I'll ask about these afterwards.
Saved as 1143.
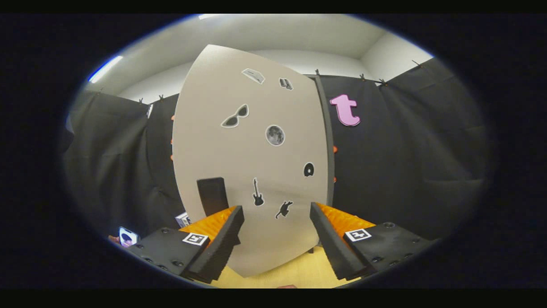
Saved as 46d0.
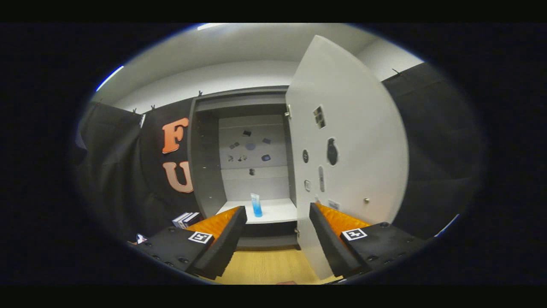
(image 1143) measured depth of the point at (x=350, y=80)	89.9cm
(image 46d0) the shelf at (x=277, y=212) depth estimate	63.8cm
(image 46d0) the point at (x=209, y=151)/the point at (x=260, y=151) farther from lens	the point at (x=260, y=151)
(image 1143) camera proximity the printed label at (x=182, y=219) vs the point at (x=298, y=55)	the printed label at (x=182, y=219)
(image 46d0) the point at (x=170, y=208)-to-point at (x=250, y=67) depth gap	37.3cm
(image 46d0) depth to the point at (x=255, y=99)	55.8cm
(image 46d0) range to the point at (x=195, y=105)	50.8cm
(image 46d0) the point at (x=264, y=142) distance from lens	80.1cm
